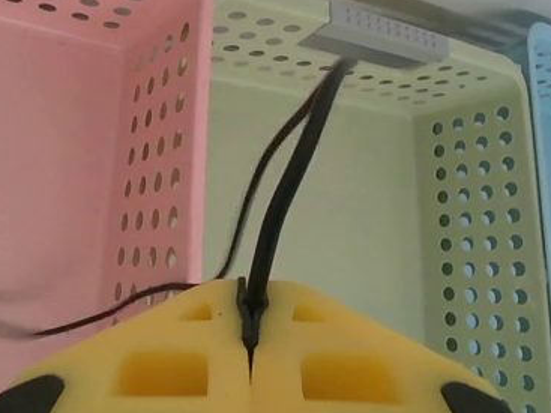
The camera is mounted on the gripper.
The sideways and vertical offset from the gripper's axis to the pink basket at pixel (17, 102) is 107 mm left and 42 mm down.
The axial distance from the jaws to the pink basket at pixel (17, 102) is 165 mm.
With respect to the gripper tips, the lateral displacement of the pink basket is 107 mm left.
